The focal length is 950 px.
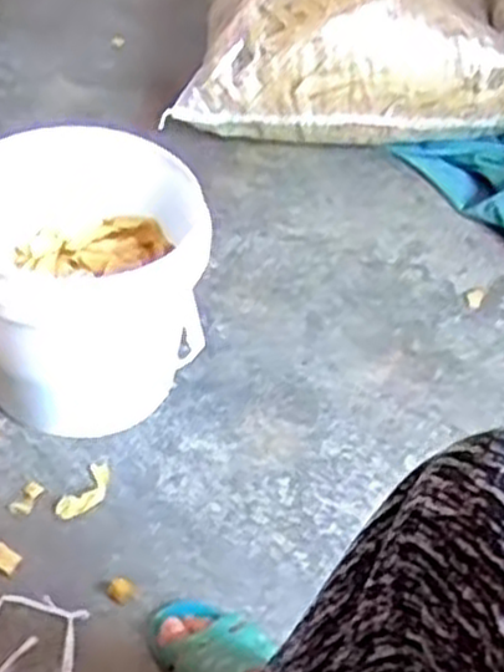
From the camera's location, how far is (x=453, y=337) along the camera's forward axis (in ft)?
3.73

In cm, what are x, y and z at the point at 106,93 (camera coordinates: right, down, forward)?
(-20.8, -34.5, 135.1)

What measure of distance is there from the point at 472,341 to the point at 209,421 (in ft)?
1.13

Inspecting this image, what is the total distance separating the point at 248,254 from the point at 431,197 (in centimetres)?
28.6

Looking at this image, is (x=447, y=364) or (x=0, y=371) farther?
(x=447, y=364)

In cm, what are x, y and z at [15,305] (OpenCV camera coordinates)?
(-20.7, -2.7, 82.2)

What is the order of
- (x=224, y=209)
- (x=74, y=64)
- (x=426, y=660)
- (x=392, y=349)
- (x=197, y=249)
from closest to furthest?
(x=426, y=660) < (x=197, y=249) < (x=392, y=349) < (x=224, y=209) < (x=74, y=64)

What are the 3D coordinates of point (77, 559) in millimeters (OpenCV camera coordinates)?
(-162, 208, 877)

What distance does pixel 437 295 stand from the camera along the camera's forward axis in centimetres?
120.2

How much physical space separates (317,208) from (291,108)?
141 millimetres

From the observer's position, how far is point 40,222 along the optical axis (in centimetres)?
100.4

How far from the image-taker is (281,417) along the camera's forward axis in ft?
3.36

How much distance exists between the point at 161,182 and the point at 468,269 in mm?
483

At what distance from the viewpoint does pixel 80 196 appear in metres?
0.99

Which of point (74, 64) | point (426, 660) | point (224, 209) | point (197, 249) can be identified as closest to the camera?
point (426, 660)

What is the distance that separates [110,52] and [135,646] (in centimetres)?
90.1

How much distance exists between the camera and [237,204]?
1.25 meters

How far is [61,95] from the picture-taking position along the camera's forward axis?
139.2 cm

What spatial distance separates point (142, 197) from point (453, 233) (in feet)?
1.57

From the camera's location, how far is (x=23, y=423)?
3.168ft

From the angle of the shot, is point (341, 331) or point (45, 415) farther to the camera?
point (341, 331)

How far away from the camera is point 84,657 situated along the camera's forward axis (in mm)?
808

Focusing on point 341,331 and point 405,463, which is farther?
point 341,331
